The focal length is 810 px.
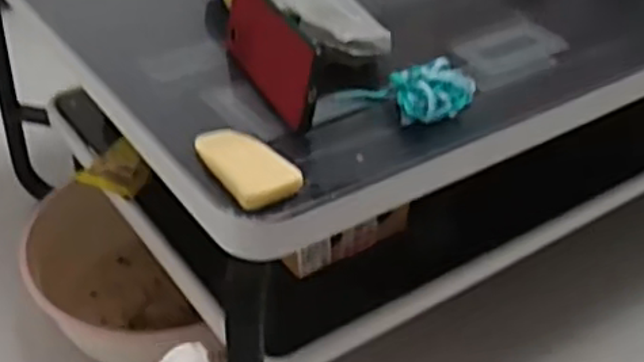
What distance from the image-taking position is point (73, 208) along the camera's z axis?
1.097 meters

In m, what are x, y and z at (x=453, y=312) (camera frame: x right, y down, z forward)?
(0.204, 0.206, 1.313)

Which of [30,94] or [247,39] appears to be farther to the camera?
[30,94]

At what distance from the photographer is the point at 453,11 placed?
1.092m

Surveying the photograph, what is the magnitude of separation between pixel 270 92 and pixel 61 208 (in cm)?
54.7

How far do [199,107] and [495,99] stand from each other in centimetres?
25.6

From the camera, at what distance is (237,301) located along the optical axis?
24.94 inches

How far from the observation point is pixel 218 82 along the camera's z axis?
0.731 metres

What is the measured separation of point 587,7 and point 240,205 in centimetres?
76.3

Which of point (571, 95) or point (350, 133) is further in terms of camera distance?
point (571, 95)

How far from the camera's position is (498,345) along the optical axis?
128.1 centimetres

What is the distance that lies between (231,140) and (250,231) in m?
0.074

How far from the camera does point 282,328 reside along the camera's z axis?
3.294 ft

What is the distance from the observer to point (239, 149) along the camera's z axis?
60.1 centimetres

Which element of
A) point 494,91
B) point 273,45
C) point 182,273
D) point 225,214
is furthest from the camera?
point 182,273

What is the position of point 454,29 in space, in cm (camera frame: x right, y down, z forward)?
(17.4, -20.1, 108.5)

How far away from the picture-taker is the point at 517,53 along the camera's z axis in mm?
763

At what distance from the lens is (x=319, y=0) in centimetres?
68.4

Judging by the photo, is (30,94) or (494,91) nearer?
(494,91)

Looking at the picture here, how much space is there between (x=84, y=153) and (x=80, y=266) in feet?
0.510

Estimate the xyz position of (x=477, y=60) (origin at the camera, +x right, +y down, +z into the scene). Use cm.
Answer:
(14.3, -11.3, 76.6)

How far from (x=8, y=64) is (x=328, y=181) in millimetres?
683

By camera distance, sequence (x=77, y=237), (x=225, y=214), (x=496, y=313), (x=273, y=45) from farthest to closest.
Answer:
(x=496, y=313) > (x=77, y=237) > (x=273, y=45) > (x=225, y=214)
